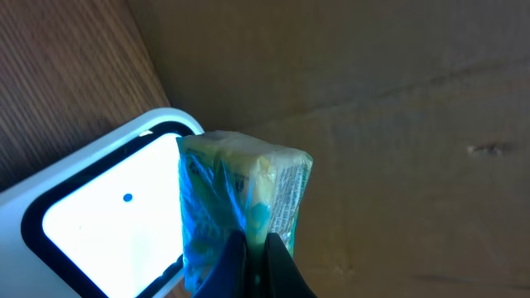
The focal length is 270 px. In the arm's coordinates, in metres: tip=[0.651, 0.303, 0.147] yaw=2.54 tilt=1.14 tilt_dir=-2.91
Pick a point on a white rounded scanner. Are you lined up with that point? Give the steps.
White rounded scanner: at (92, 223)
Spot straight below the gripper: (140, 240)
Error right in the image: about -0.023 m
Error up in the image: about 0.007 m
Image right, in the arm's axes = (cos(yaw), sin(yaw)) = (cos(2.54), sin(2.54)) = (-0.824, 0.566)
Image up, in the arm's axes = (-sin(yaw), cos(yaw)) = (-0.566, -0.824)
Move = error right * image right + error up * image up = -0.023 * (-0.824, 0.566) + 0.007 * (-0.566, -0.824) = (0.015, -0.019) m
Goal = tip + move = (0.651, 0.303) + (0.015, -0.019) = (0.666, 0.284) m
Length of the move = sqrt(0.015^2 + (-0.019)^2) = 0.024 m
Lined up (within 0.02 m)? 0.024 >= 0.02, so no
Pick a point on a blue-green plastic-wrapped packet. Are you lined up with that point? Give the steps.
Blue-green plastic-wrapped packet: at (241, 194)
Spot straight below the gripper: (140, 240)
Error right in the image: about -0.016 m, ignoring height (the point only appears right of the landing spot because of the viewpoint)
Error up in the image: about 0.016 m
Image right, in the arm's axes = (cos(yaw), sin(yaw)) = (cos(2.54), sin(2.54)) = (-0.824, 0.566)
Image up, in the arm's axes = (-sin(yaw), cos(yaw)) = (-0.566, -0.824)
Move = error right * image right + error up * image up = -0.016 * (-0.824, 0.566) + 0.016 * (-0.566, -0.824) = (0.004, -0.022) m
Goal = tip + move = (0.651, 0.303) + (0.004, -0.022) = (0.655, 0.281) m
Length of the move = sqrt(0.004^2 + (-0.022)^2) = 0.022 m
Lined up (within 0.02 m)? 0.022 >= 0.02, so no
